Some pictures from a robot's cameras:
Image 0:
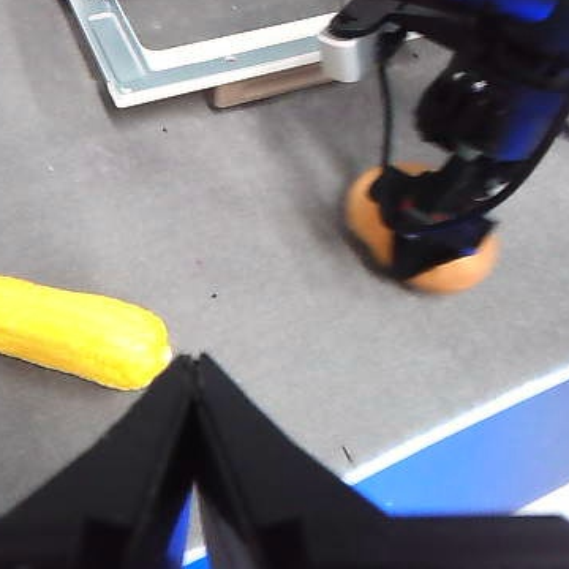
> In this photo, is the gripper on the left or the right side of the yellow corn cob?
right
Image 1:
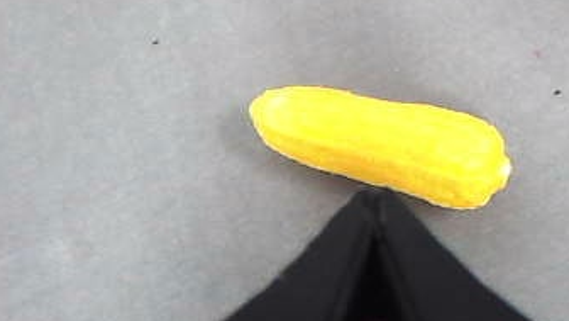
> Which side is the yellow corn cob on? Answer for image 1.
right
